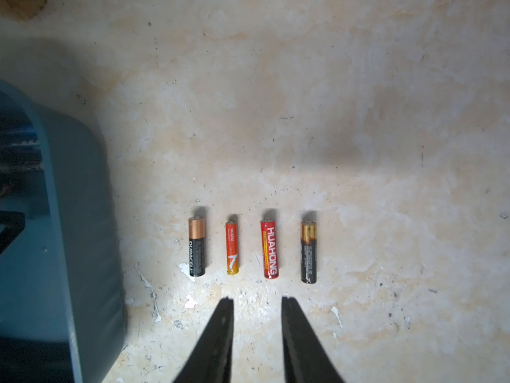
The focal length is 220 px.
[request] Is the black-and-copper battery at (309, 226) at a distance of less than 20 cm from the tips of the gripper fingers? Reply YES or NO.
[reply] YES.
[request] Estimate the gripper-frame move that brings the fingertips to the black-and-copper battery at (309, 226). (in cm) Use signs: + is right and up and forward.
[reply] 4.8, -2.1, 9.1
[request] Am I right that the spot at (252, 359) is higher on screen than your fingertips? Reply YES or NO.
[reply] NO.
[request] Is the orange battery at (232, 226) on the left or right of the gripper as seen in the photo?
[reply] left
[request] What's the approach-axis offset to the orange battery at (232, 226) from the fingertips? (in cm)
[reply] 9.5
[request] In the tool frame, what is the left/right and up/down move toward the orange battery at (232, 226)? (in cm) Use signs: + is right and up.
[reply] -1.8, -2.4
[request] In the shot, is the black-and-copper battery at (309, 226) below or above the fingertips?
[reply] Above.
